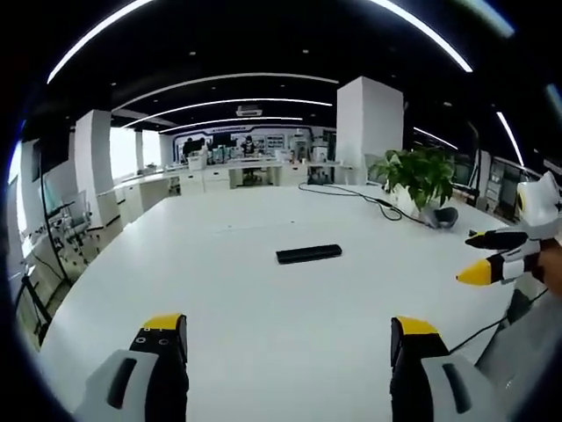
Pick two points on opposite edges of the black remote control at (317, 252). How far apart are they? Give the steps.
Physical size ≈ 15.6 cm
Edges: (276, 258), (342, 249)
Size in the image = sqrt((342 - 276)^2 + (258 - 249)^2) = 67 px
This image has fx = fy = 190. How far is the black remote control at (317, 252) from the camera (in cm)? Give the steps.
Distance = focal length * physical size / size in the image = 190 * 15.6 / 67 = 44.2 cm
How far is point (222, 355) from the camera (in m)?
0.19
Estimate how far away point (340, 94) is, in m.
3.15
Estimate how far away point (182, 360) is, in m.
0.06
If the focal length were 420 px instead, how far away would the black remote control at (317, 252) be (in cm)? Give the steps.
Distance = focal length * physical size / size in the image = 420 * 15.6 / 67 = 97.8 cm
